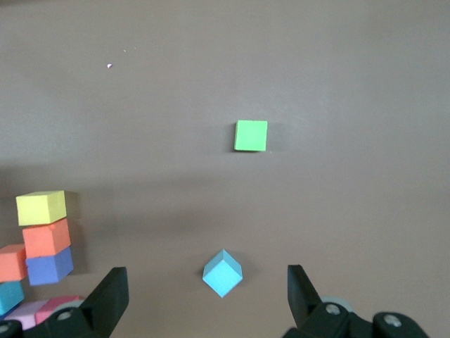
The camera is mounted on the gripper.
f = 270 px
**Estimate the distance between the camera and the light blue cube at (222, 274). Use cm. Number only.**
56.5

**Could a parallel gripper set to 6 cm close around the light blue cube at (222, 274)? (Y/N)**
N.

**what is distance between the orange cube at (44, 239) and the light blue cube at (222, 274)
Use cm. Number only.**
37.1

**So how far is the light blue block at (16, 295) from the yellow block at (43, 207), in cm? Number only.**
23.9

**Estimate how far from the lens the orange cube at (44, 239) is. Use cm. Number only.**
55.1

